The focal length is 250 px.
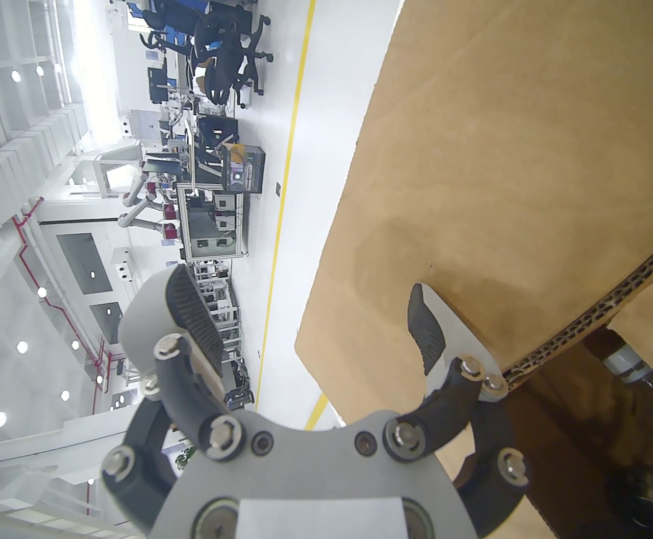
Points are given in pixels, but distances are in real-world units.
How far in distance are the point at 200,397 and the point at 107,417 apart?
7.409 metres

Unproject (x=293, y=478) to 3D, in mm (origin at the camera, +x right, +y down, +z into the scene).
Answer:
(-5, 47, 53)

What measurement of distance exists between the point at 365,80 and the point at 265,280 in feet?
7.537

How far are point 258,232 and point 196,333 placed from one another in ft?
9.913

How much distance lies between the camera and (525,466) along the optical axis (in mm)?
61

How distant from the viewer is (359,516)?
0.155 feet

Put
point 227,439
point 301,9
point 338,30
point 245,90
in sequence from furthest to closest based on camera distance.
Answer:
point 245,90, point 301,9, point 338,30, point 227,439

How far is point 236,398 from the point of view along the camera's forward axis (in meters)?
4.973

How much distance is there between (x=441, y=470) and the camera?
0.055 metres

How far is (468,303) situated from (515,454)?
5.9 centimetres

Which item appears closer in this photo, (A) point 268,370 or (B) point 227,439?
(B) point 227,439

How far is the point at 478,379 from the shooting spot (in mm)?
78

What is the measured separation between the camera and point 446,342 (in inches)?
3.50

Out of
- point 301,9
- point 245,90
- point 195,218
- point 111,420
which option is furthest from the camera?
point 111,420

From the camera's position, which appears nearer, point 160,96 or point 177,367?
point 177,367

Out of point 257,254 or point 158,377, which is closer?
point 158,377

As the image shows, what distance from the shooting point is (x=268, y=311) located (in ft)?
10.241

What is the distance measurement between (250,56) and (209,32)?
378 millimetres

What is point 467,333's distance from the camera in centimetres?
9.4

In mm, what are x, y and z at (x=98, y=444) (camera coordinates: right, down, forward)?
(-4511, 3585, 4597)

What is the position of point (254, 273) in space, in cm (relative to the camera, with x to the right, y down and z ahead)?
(-88.2, 3.0, 343.3)

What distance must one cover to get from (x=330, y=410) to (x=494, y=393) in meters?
2.187

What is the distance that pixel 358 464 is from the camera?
0.055 meters
